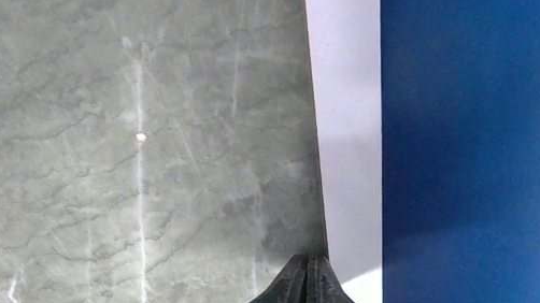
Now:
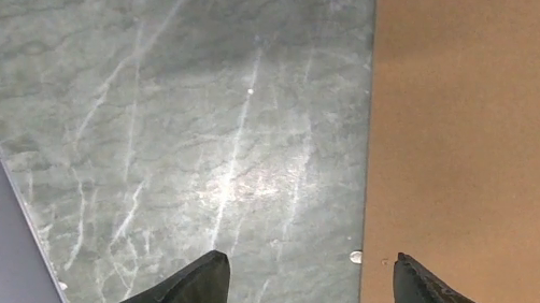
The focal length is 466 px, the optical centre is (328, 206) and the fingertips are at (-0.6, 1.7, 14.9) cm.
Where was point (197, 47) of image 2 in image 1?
[23, 69]
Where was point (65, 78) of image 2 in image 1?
out of view
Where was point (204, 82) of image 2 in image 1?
[57, 127]
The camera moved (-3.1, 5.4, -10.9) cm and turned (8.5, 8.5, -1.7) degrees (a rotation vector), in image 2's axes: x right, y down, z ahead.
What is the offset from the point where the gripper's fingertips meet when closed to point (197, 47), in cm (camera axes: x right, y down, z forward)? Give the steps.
In image 1: (23, 69)
Lens distortion: small
Without the rotation = (23, 69) rotated by (-8.5, -8.5, 1.7) degrees = (-70, 120)
Shift in x = -70 - 197 = -267 px
Pixels from centre = -70 - 328 = -398 px
Depth = (focal length × move right - pixels from centre × move ahead) / shift = (466 × (-3.1) - (-398) × (-10.9)) / (-267) = (-1444.6 - 4338.2) / (-267) = -5782.8 / (-267) = 21.7 cm
Right of the camera = (x - centre x) × depth / focal length = (197 - 328) × 21.7 / 466 = -6.1 cm
Down from the camera = (y - centre y) × depth / focal length = (47 - 206) × 21.7 / 466 = -7.4 cm
From the fingertips = (right, down, depth) - fingertips = (-6.1, -7.4, 21.7) - (-0.6, 1.7, 14.9) = (-5.5, -9.1, 6.8) cm
Between the fingers? no
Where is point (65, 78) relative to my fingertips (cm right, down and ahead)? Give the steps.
In image 1: out of view, so can't triangulate
Estimated depth ≈ 21.4 cm
Right of the camera = (x - centre x) × depth / focal length = (65 - 328) × 21.4 / 466 = -12.1 cm
Down from the camera = (y - centre y) × depth / focal length = (78 - 206) × 21.4 / 466 = -5.9 cm
From the fingertips = (right, down, depth) - fingertips = (-12.1, -5.9, 21.4) - (-0.6, 1.7, 14.9) = (-11.5, -7.6, 6.5) cm
Between the fingers? no
